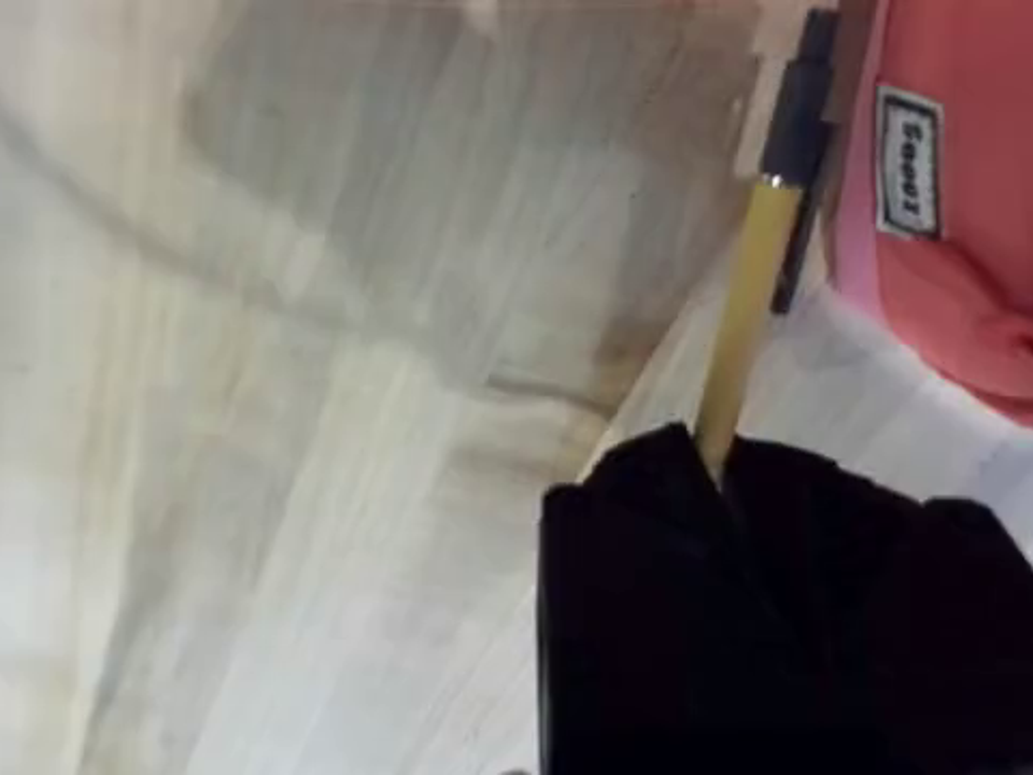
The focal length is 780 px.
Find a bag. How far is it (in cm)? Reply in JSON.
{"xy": [1027, 222], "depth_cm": 15.7}
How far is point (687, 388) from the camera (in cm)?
26.0
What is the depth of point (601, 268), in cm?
23.2
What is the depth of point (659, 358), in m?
0.25
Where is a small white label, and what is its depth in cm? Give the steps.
Location: (907, 115)
Opposite edges: (909, 93), (909, 235)
Size in pixels = 235 - 93 = 142 px
Physical size ≈ 3.3 cm
Distance = focal length × physical size / size in pixels = 780 × 3.3 / 142 = 18.1 cm
